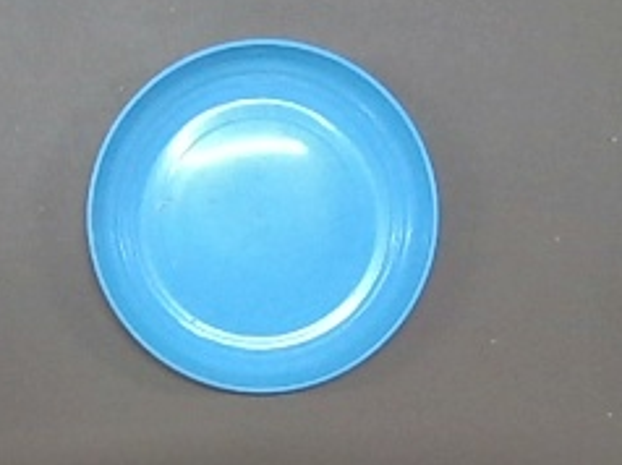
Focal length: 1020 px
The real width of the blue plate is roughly 20 cm.
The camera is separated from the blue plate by 59 cm.
